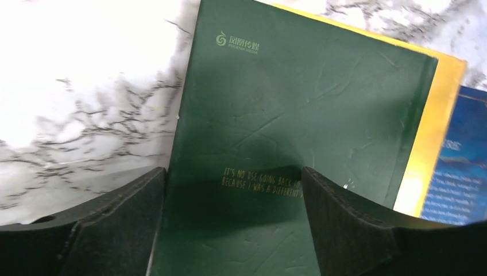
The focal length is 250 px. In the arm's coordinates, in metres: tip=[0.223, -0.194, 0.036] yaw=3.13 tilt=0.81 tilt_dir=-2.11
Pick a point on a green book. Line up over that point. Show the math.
Green book: at (305, 94)
Going straight down, the gripper lands at: (233, 172)
Gap right in the picture ~ 0.038 m
Gap up in the picture ~ 0.045 m
Picture right, in the arm's axes = (cos(yaw), sin(yaw)) = (cos(3.13), sin(3.13)) = (-1.000, 0.012)
Picture up, in the arm's axes = (-sin(yaw), cos(yaw)) = (-0.012, -1.000)
Move = gap right * picture right + gap up * picture up = 0.038 * (-1.000, 0.012) + 0.045 * (-0.012, -1.000) = (-0.039, -0.045) m
Goal = tip + move = (0.223, -0.194) + (-0.039, -0.045) = (0.184, -0.239) m
Distance to move = sqrt((-0.039)**2 + (-0.045)**2) = 0.060 m
Already lined up (within 0.02 m)? 0.060 >= 0.02, so no
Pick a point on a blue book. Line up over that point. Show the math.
Blue book: at (455, 201)
Going straight down, the gripper lands at: (233, 172)
Gap right in the picture ~ 0.182 m
Gap up in the picture ~ -0.041 m
Picture right, in the arm's axes = (cos(yaw), sin(yaw)) = (cos(3.13), sin(3.13)) = (-1.000, 0.012)
Picture up, in the arm's axes = (-sin(yaw), cos(yaw)) = (-0.012, -1.000)
Move = gap right * picture right + gap up * picture up = 0.182 * (-1.000, 0.012) + (-0.041) * (-0.012, -1.000) = (-0.182, 0.043) m
Goal = tip + move = (0.223, -0.194) + (-0.182, 0.043) = (0.041, -0.151) m
Distance to move = sqrt((-0.182)**2 + 0.043**2) = 0.187 m
Already lined up (within 0.02 m)? 0.187 >= 0.02, so no
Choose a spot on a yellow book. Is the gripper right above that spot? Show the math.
Yellow book: at (450, 68)
Going straight down, the gripper lands at: (233, 172)
Gap right in the picture ~ 0.150 m
Gap up in the picture ~ 0.064 m
Picture right, in the arm's axes = (cos(yaw), sin(yaw)) = (cos(3.13), sin(3.13)) = (-1.000, 0.012)
Picture up, in the arm's axes = (-sin(yaw), cos(yaw)) = (-0.012, -1.000)
Move = gap right * picture right + gap up * picture up = 0.150 * (-1.000, 0.012) + 0.064 * (-0.012, -1.000) = (-0.151, -0.062) m
Goal = tip + move = (0.223, -0.194) + (-0.151, -0.062) = (0.072, -0.256) m
Distance to move = sqrt((-0.151)**2 + (-0.062)**2) = 0.163 m
Lined up (within 0.02 m)? 0.163 >= 0.02, so no
